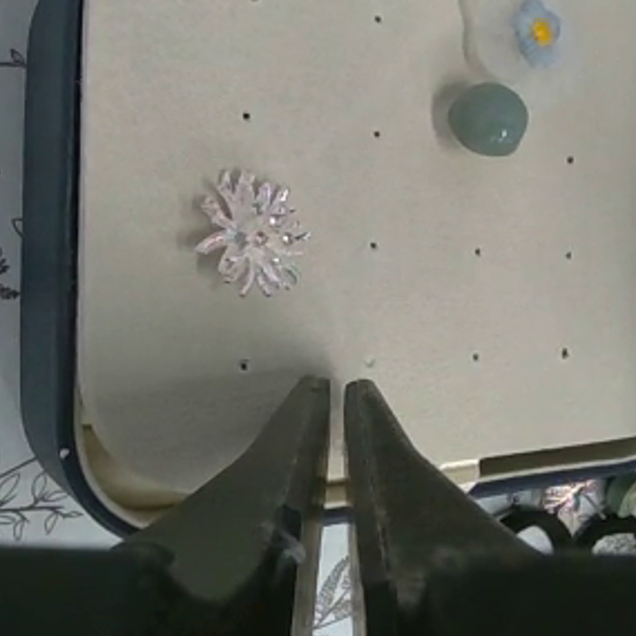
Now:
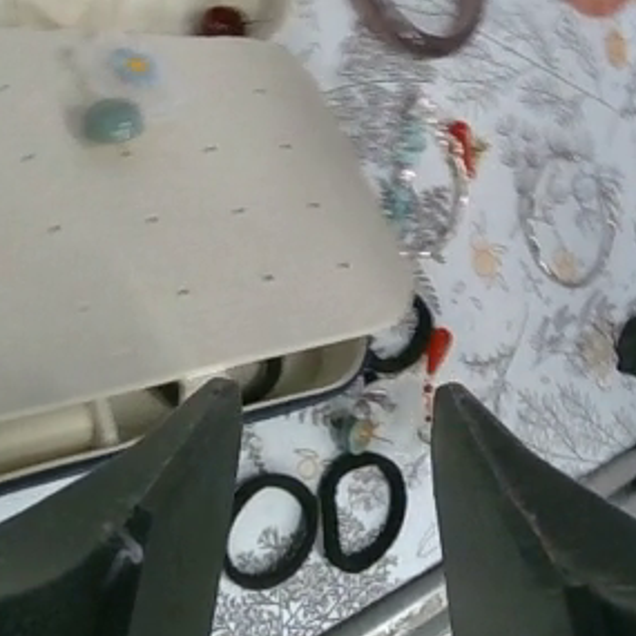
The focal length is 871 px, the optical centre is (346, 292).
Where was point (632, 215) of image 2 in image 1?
out of view
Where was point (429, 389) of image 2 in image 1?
out of view
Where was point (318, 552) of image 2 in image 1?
hidden
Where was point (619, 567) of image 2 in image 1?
on the gripper
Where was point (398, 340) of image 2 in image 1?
out of view
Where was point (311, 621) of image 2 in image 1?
out of view
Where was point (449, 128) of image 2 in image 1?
out of view
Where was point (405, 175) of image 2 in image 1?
out of view
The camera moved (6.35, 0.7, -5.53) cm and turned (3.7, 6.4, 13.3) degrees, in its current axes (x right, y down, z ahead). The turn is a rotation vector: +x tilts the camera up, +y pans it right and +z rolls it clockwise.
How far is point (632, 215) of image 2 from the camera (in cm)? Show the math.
Match in image 1: out of view, so can't triangulate
Depth by eye ≈ 45.3 cm
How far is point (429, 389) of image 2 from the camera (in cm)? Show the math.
Match in image 1: out of view, so can't triangulate
Depth by eye ≈ 33.7 cm
